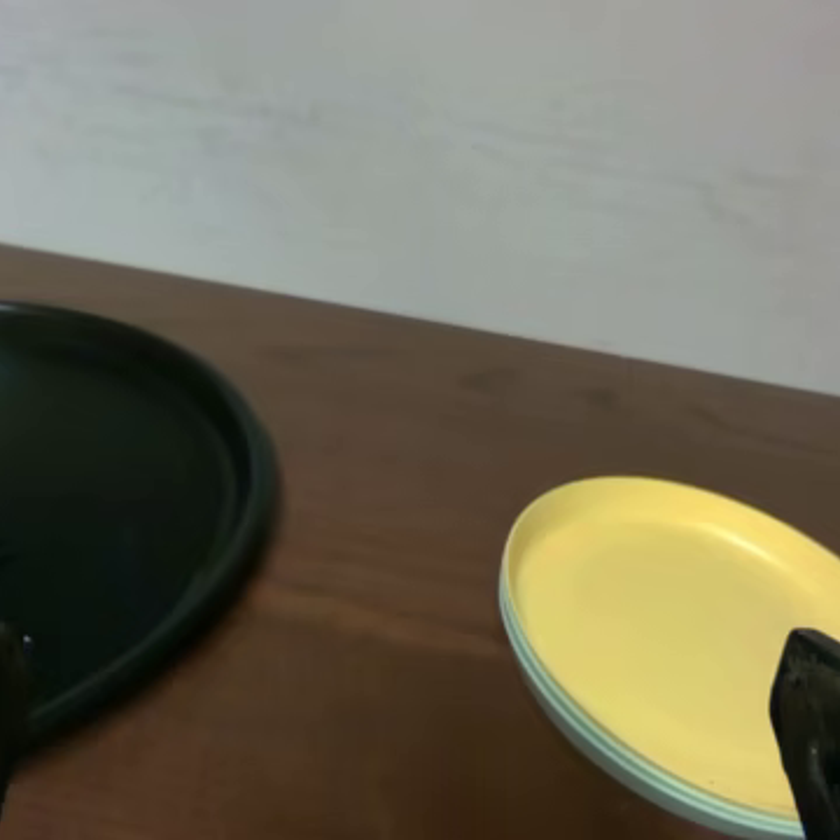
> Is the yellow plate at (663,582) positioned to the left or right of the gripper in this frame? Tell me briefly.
Right!
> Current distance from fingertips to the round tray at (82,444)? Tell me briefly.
Around 364 mm, I'd say.
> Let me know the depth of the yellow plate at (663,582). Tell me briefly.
Approximately 366 mm.
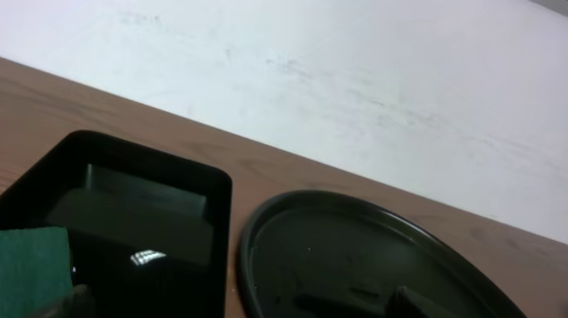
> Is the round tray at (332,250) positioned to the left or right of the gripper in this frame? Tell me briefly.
Right!
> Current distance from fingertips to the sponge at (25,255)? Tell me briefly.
Around 207 mm, I'd say.
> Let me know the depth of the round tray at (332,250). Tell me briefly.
Approximately 413 mm.
